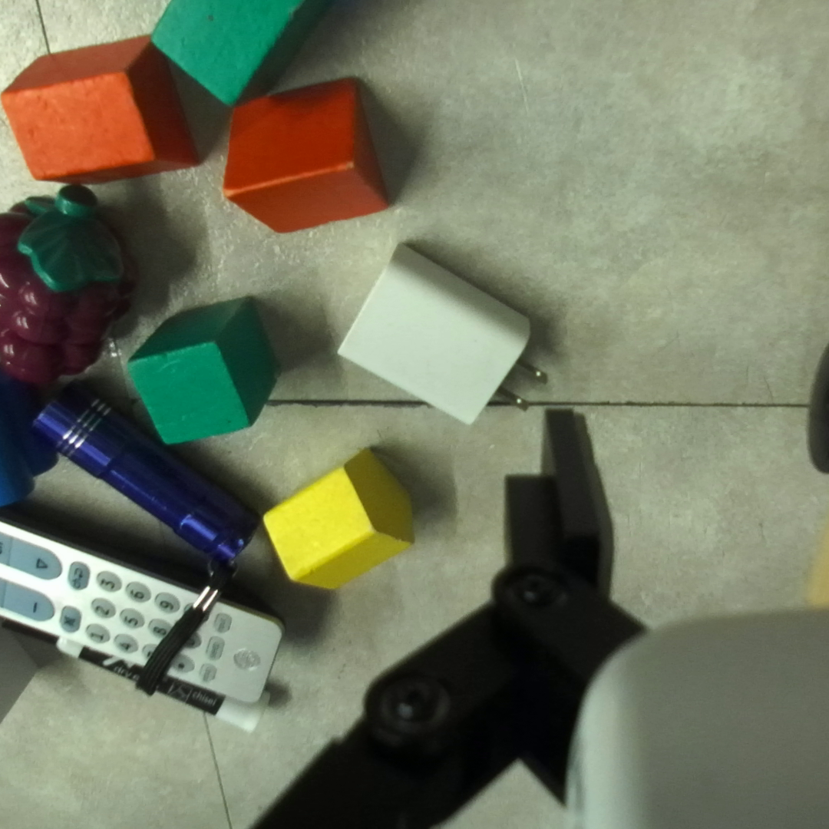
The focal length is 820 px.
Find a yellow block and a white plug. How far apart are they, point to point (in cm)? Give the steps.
Yellow block: pixel (338, 528), depth ≈ 29.1 cm
White plug: pixel (440, 338), depth ≈ 26.8 cm
Gap in the image plane ≈ 7.5 cm
Depth gap = 29.1 - 26.8 = 2.3 cm
Distance = √(gap in the image plane² + depth gap²) = √(7.5² + 2.3²) = 7.8 cm
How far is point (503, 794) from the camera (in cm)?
40.8
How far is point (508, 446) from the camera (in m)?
0.31
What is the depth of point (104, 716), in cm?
39.3
